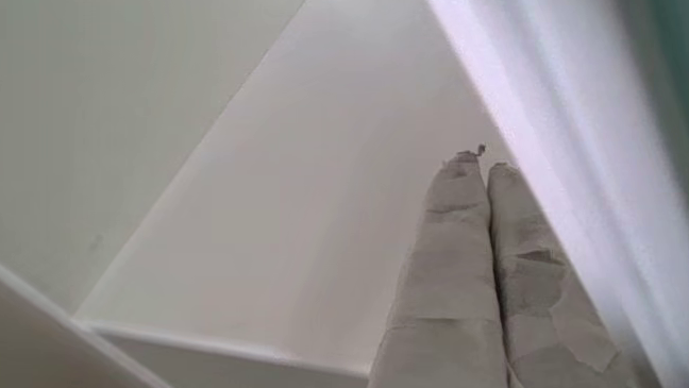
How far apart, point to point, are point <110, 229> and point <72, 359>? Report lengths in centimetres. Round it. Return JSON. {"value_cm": 13}
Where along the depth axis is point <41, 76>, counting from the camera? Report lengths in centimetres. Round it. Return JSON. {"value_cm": 58}
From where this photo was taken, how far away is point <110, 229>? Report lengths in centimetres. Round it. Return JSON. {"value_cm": 64}
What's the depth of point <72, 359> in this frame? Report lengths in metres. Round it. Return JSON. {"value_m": 0.66}
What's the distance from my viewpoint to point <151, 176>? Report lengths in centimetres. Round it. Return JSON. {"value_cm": 64}
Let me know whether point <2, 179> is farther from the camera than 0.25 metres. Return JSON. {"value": true}
